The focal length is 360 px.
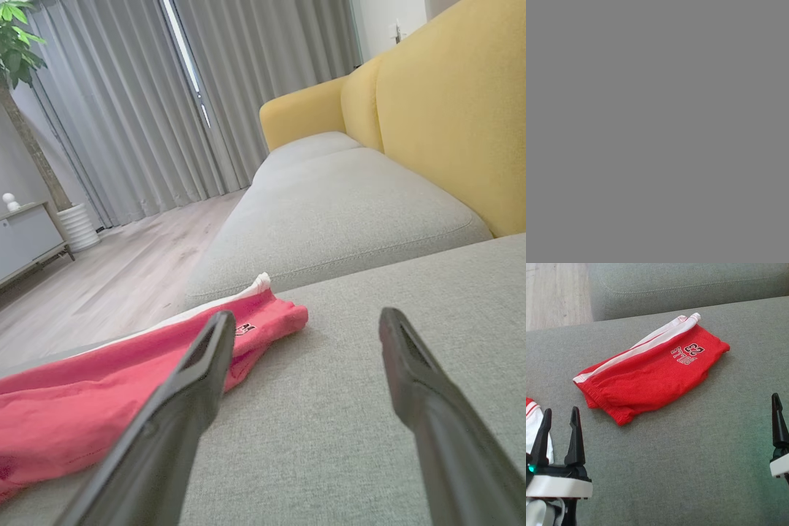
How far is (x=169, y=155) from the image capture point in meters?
3.702

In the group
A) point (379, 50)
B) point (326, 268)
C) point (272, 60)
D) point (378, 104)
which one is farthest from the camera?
point (272, 60)

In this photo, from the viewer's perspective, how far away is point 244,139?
3562mm

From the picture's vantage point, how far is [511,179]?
511 millimetres

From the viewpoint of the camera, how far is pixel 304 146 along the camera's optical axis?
2042 mm

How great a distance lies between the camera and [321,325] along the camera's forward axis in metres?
0.327

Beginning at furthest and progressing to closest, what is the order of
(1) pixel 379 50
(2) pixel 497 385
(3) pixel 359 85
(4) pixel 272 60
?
(4) pixel 272 60 → (1) pixel 379 50 → (3) pixel 359 85 → (2) pixel 497 385

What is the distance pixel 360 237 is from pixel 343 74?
3176mm

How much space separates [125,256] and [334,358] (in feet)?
8.303

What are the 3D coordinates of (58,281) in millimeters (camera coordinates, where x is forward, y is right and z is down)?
(2552, -1359, 131)

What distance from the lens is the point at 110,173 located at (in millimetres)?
3820

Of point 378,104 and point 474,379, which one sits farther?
point 378,104

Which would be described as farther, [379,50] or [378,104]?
[379,50]

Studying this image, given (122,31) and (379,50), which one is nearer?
(379,50)

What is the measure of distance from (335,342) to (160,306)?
1.341 m

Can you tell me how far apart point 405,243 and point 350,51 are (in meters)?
3.244

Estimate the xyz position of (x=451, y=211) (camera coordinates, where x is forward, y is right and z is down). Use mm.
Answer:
(590, 320, -90)

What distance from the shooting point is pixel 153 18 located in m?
3.300

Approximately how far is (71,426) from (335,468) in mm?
179

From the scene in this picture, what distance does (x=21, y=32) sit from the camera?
9.432ft

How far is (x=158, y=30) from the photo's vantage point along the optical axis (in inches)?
130.98

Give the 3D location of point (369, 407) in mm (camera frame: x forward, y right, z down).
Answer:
(218, 68, 92)

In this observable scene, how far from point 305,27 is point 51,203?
8.492 ft
